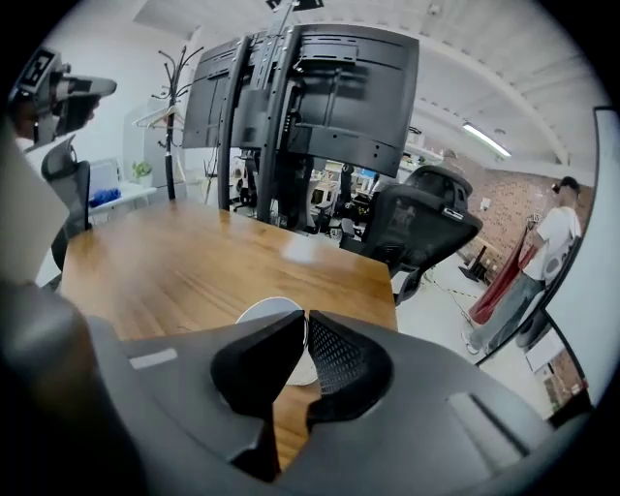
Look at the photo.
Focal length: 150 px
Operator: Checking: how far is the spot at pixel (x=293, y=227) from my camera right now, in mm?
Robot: Roughly 1108 millimetres
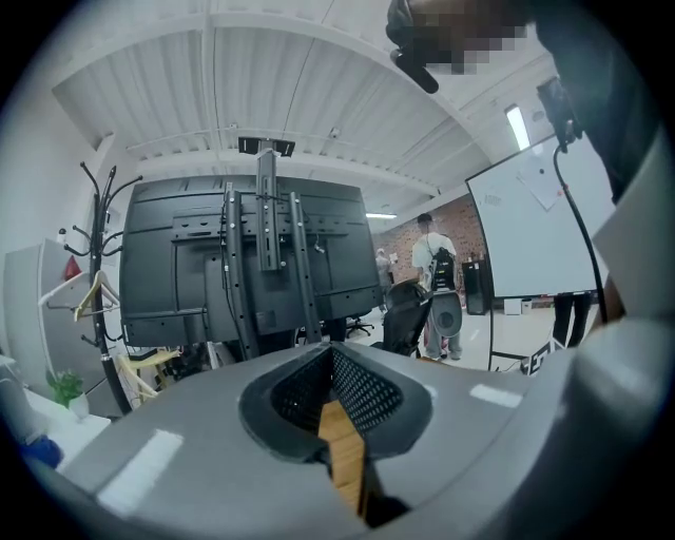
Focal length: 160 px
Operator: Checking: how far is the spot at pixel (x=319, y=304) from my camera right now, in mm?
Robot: Roughly 617 millimetres
